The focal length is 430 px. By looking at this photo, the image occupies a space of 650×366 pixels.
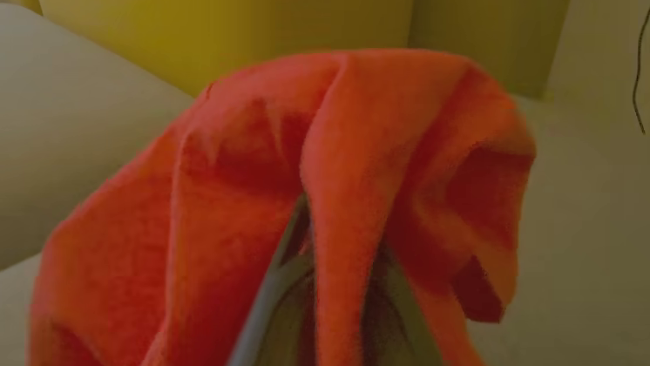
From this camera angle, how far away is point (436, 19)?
0.634 metres

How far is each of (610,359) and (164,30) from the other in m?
0.672

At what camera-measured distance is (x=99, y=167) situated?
1.596 ft

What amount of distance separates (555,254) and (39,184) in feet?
1.604

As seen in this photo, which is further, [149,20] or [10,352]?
[149,20]

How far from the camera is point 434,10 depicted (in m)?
0.631

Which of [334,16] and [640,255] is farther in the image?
[334,16]

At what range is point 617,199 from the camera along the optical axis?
1.132 feet

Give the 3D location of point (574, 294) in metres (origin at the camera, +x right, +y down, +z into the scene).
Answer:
(0.153, 0.068, 0.267)

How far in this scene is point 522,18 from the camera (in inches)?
22.43

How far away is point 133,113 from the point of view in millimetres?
549

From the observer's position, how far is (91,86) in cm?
60.6

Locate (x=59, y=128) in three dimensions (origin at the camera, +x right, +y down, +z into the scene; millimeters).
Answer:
(-318, -65, 504)

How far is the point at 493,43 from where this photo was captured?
0.597 metres

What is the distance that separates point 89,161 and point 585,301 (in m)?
0.489

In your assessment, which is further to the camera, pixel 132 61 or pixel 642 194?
pixel 132 61

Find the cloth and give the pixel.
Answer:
(341, 178)

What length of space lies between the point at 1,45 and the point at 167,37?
36.7 centimetres
